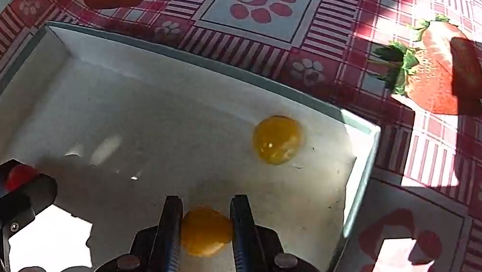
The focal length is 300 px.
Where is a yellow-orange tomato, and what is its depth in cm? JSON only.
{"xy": [277, 138], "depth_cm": 12.6}
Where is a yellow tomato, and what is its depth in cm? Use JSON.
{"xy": [207, 229], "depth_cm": 11.1}
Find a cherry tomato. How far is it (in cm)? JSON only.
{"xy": [23, 172], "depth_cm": 14.1}
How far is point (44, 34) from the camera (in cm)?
17.8
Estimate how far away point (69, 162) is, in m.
0.162
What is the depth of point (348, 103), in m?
0.144
